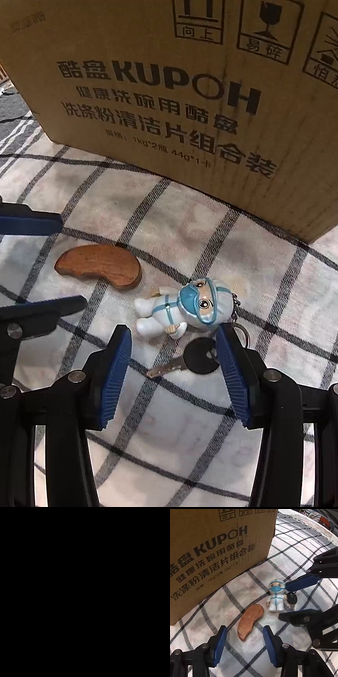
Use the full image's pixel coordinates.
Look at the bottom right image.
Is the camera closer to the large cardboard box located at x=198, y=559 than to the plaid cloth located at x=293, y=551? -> yes
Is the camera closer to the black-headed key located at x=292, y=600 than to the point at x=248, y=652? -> no
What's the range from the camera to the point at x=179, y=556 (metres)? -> 0.063 m
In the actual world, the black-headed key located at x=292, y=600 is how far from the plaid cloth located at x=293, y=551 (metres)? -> 0.140 m
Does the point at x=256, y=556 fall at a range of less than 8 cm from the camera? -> no
